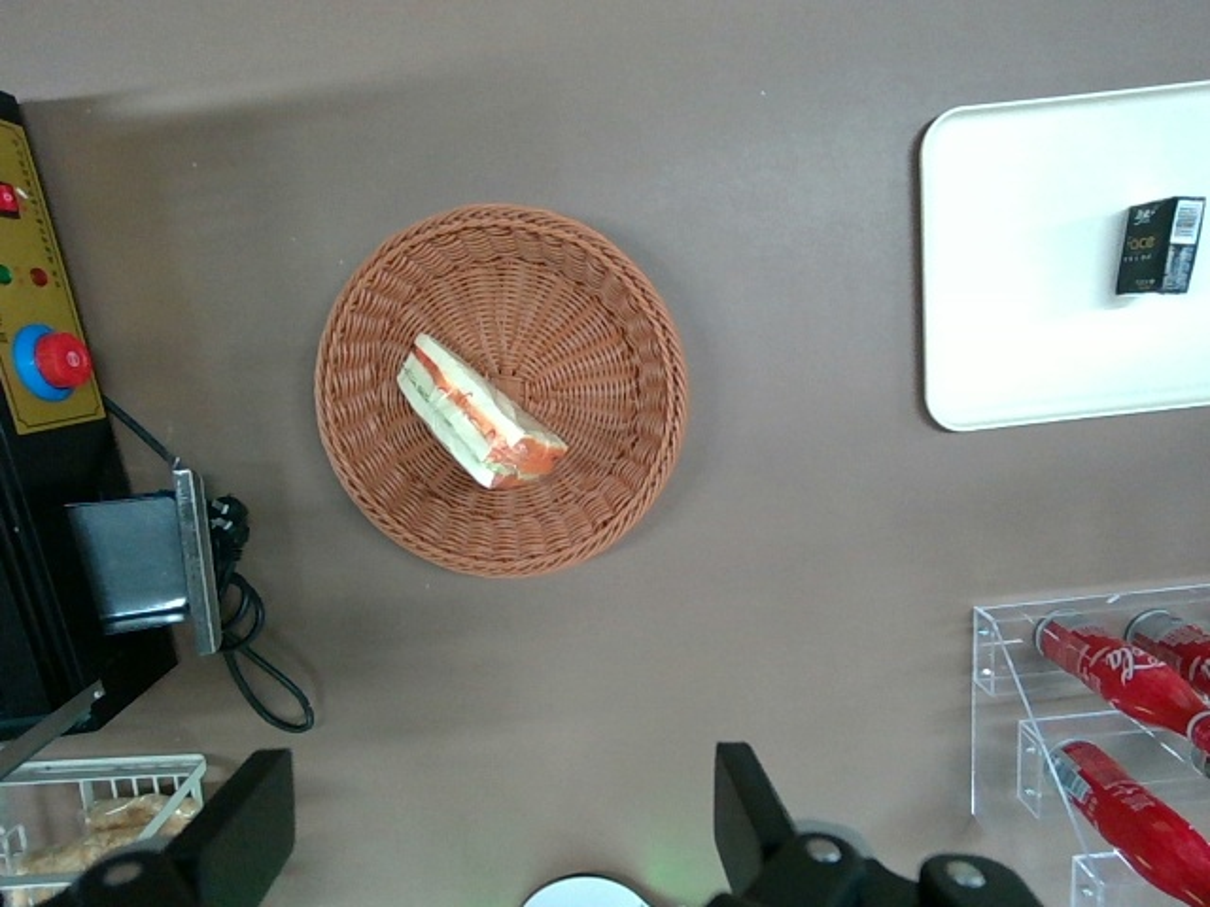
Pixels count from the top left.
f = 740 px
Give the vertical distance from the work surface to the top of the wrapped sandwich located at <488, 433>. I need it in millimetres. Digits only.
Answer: 125
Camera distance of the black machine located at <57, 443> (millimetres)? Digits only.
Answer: 563
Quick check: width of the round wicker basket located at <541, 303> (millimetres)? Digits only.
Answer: 292
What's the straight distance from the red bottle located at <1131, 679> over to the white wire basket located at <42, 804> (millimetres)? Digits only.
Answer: 979
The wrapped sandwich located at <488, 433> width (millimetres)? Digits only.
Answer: 59
